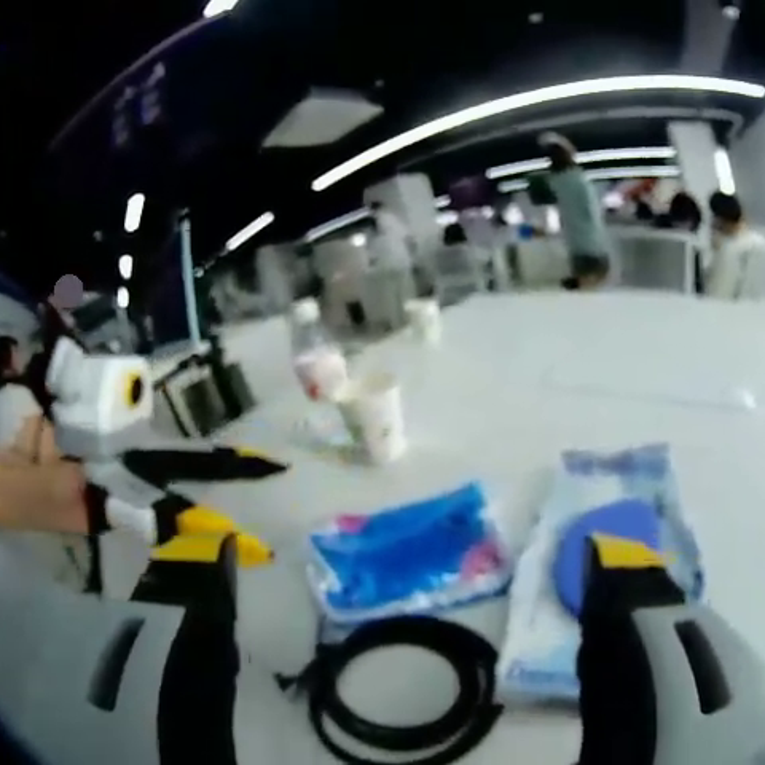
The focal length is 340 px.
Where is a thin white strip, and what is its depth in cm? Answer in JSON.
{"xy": [263, 219], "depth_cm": 445.1}
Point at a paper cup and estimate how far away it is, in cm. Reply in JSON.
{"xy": [368, 402], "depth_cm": 32.1}
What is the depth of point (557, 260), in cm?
432.8
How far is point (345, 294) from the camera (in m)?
4.62
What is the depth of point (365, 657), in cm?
15.9
